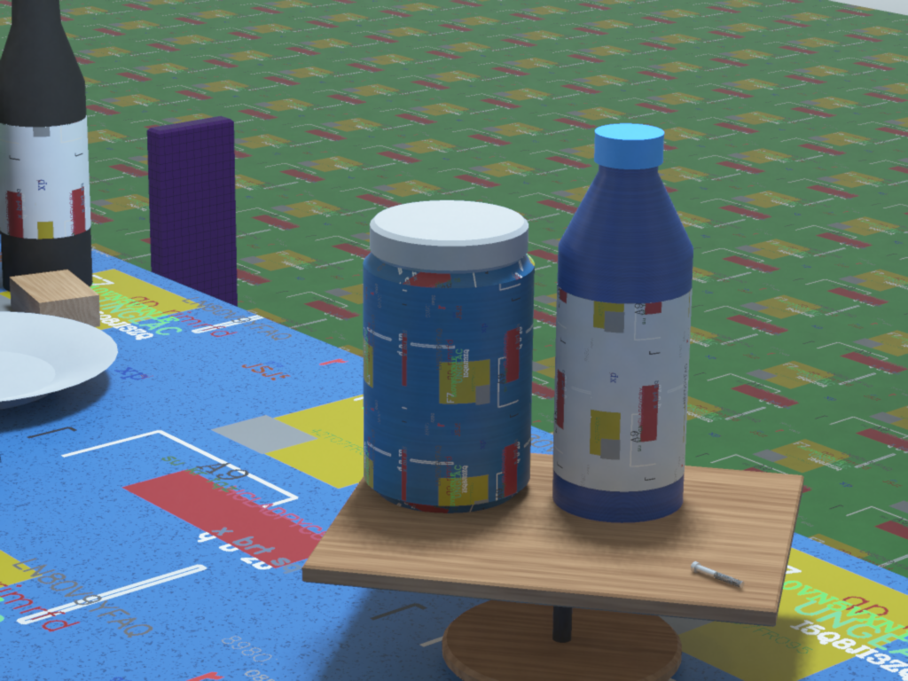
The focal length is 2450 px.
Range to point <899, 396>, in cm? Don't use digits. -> three hundred sixty-two centimetres
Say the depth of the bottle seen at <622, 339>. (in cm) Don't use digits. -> one hundred six centimetres
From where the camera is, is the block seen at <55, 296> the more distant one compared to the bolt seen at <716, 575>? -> yes
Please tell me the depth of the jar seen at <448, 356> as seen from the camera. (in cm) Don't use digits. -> one hundred seven centimetres
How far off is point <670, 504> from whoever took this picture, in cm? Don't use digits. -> one hundred ten centimetres
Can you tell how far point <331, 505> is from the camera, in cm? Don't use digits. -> one hundred twenty-eight centimetres
